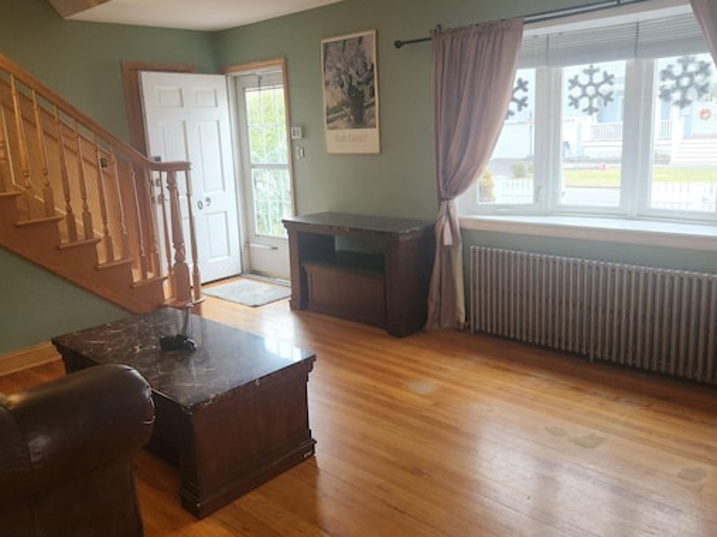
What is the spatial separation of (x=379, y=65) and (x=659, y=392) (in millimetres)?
2861

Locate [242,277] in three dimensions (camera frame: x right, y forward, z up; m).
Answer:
(-1.17, 5.90, -0.09)

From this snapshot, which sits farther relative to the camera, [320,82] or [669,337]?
[320,82]

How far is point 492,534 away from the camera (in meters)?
2.09

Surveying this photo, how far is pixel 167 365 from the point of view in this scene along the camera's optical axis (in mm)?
2473

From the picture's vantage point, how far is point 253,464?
2417mm

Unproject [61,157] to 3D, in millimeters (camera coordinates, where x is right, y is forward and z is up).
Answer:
(-1869, 3622, 699)

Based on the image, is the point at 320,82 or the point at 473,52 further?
the point at 320,82

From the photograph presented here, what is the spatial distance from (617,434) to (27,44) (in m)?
4.71

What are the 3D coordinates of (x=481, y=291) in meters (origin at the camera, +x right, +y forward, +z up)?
(0.83, 3.98, -0.16)

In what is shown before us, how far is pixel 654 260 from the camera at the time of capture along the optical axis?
3.30 metres

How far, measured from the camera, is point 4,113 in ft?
13.5

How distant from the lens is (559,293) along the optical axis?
360cm

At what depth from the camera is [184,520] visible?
7.28 feet

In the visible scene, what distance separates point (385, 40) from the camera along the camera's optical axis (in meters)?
4.28

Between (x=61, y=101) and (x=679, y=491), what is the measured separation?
3.77 metres

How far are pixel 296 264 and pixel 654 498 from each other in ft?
10.1

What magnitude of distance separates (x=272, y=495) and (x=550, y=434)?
130cm

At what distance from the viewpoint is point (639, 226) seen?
3.38 m

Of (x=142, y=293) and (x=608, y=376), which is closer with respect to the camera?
(x=608, y=376)

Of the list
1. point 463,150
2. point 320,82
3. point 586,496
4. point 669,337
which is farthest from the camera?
point 320,82

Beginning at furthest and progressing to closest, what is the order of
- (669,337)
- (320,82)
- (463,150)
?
(320,82)
(463,150)
(669,337)

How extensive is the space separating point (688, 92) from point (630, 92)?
0.98 feet
